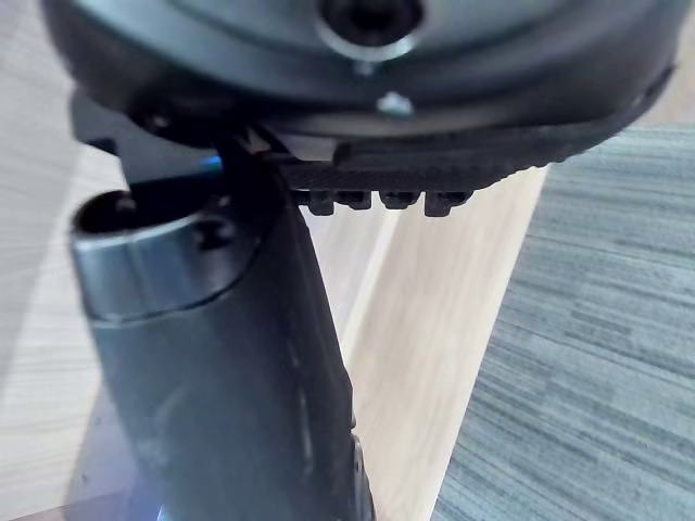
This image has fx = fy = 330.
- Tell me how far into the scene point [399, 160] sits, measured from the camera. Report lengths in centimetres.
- 6.1 cm
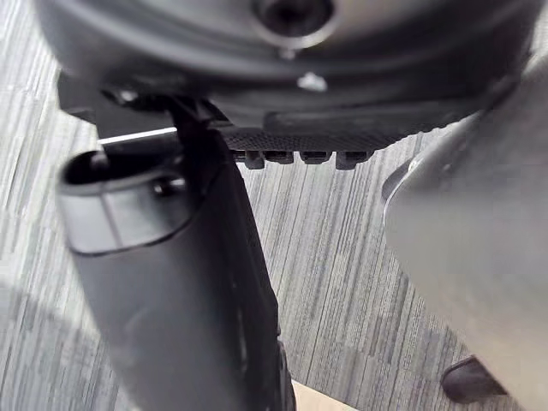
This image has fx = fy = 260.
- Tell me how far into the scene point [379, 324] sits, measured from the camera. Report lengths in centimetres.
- 61.0 cm
